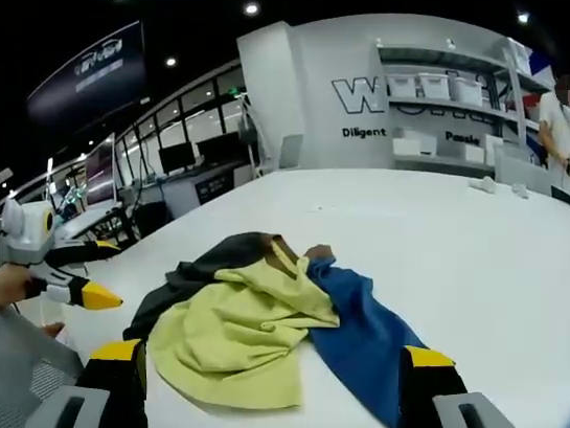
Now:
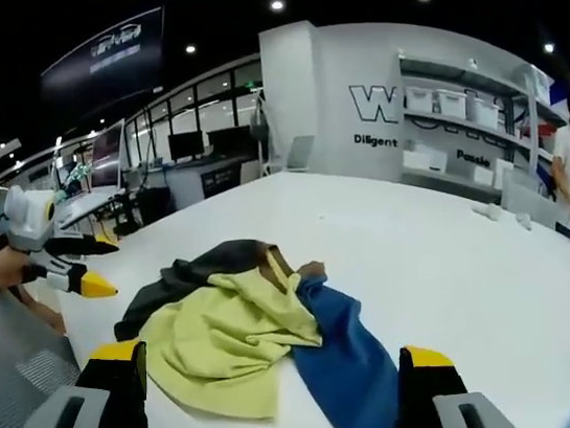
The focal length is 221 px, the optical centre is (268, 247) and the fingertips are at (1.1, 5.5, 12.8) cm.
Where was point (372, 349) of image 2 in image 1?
[391, 323]
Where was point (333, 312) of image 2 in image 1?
[346, 291]
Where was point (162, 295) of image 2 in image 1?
[169, 297]
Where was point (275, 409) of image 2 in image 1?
[299, 396]
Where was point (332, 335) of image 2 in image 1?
[348, 314]
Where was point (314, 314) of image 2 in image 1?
[328, 293]
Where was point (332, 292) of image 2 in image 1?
[342, 272]
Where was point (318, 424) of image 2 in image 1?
[346, 404]
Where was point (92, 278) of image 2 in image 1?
[94, 289]
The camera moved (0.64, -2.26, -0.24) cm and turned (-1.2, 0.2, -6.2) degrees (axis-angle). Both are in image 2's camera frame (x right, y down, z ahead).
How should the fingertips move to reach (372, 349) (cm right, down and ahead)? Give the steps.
Same point in image 1: (391, 323)
Lens distortion: too large to triangulate
Depth ≈ 21.4 cm
Right of the camera ≈ 11.8 cm
Down from the camera ≈ 11.7 cm
From the fingertips = (right, down, depth) - fingertips = (11.8, 11.7, 21.4) - (1.1, 5.5, 12.8) = (10.7, 6.2, 8.6) cm
Between the fingers? no
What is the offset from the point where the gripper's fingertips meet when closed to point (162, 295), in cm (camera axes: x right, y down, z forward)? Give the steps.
Same point in image 1: (169, 297)
Lens distortion: too large to triangulate
Depth ≈ 31.2 cm
Right of the camera ≈ -16.6 cm
Down from the camera ≈ 7.6 cm
From the fingertips = (right, down, depth) - fingertips = (-16.6, 7.6, 31.2) - (1.1, 5.5, 12.8) = (-17.7, 2.1, 18.4) cm
Between the fingers? no
